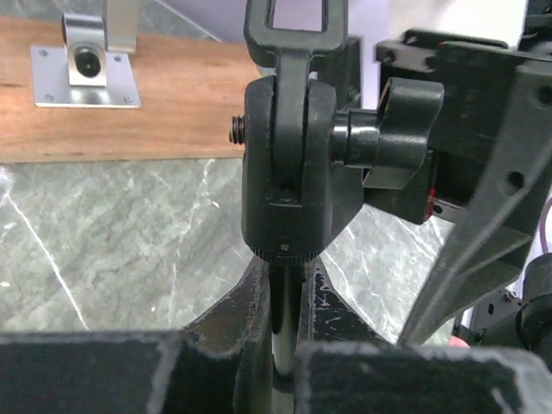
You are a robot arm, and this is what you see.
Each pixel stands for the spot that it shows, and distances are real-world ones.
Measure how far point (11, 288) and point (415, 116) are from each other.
Looks like 33.5 centimeters.

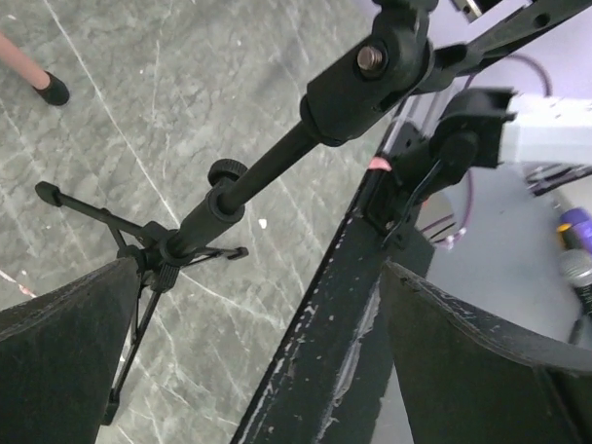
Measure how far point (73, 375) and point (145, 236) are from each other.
Looks like 15.1 centimeters.

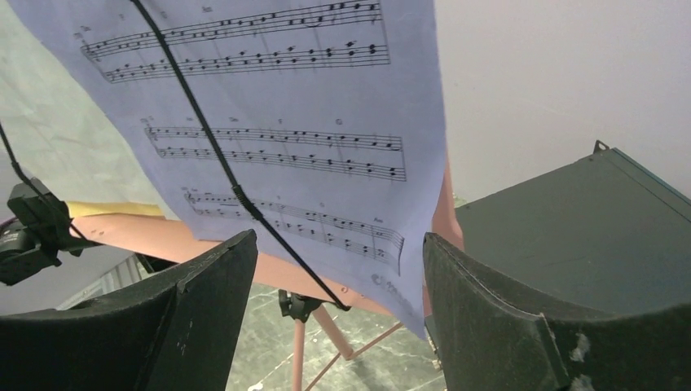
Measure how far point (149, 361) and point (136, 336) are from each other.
Looks like 0.8 centimeters.

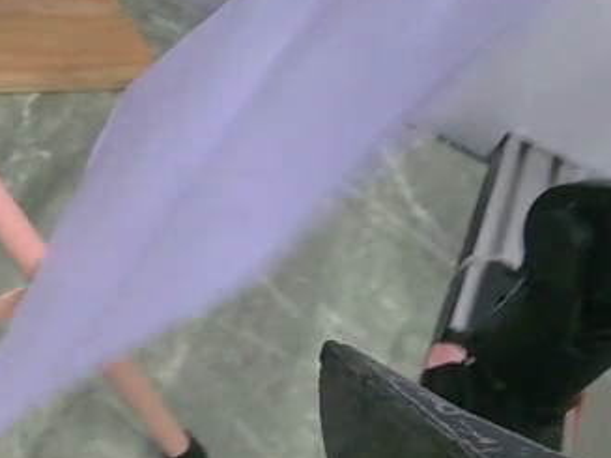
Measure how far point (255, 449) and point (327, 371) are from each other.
Looks like 30.0 centimeters.

